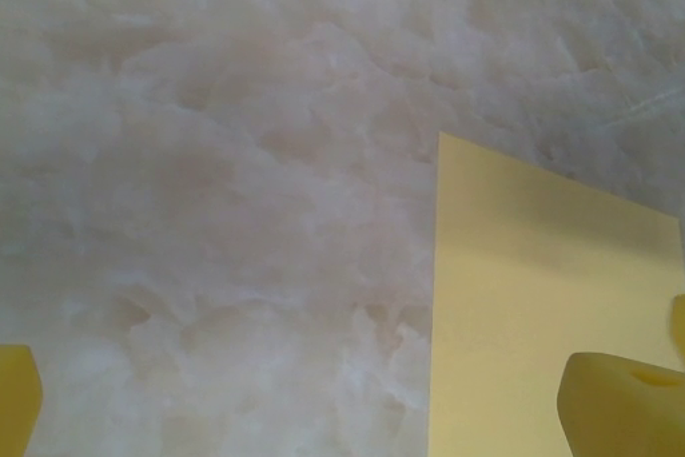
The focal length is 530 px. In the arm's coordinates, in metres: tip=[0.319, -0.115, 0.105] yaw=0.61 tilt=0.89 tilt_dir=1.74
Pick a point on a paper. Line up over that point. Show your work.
Paper: pixel (554, 269)
Where the gripper would land: (166, 367)
Error right in the image ≈ 0.191 m
Error up in the image ≈ 0.048 m
Image right, in the arm's axes = (cos(yaw), sin(yaw)) = (cos(0.61), sin(0.61)) = (0.820, 0.573)
Image up, in the arm's axes = (-sin(yaw), cos(yaw)) = (-0.573, 0.820)
Move = error right × image right + error up × image up = 0.191 × (0.820, 0.573) + 0.048 × (-0.573, 0.820) = (0.129, 0.149) m
Target = tip + move = (0.319, -0.115) + (0.129, 0.149) = (0.448, 0.034) m
Distance to move = √(0.129² + 0.149²) = 0.197 m
Lined up already (within 0.02 m)? 0.197 ≥ 0.02, so no
